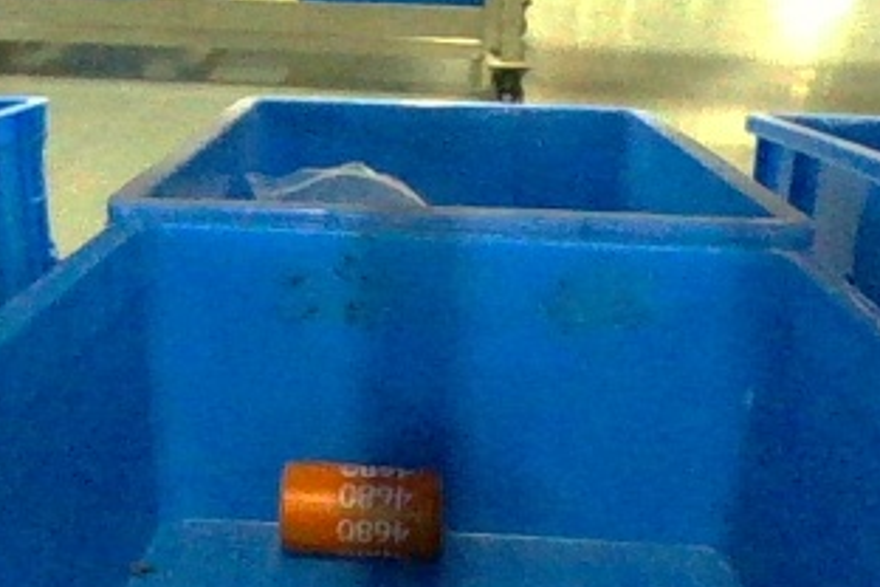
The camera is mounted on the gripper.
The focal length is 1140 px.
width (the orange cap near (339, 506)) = 44 millimetres.
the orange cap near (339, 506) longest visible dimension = 77 millimetres.
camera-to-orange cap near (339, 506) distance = 546 millimetres.
